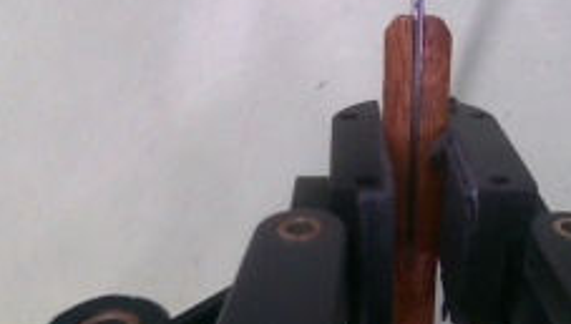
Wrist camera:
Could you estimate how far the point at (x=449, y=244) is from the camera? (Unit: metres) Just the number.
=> 0.091
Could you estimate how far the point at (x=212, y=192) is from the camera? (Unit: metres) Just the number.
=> 0.152
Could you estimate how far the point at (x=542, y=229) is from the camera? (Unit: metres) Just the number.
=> 0.075
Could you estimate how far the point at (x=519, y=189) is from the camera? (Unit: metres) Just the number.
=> 0.078
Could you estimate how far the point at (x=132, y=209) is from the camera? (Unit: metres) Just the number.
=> 0.152
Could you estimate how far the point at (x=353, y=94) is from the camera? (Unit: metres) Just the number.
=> 0.155
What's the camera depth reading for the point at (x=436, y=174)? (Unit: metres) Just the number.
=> 0.100
